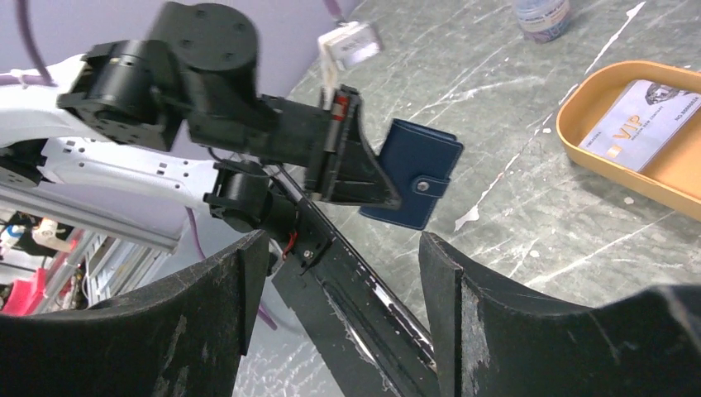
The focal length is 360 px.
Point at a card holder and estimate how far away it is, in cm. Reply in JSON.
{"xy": [422, 150], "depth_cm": 34.5}
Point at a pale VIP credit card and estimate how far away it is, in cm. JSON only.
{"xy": [653, 107], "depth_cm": 32.1}
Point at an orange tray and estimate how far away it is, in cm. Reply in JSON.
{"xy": [673, 165], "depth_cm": 31.1}
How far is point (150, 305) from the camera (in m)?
0.072
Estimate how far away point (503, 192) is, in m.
0.400
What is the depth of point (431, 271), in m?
0.125
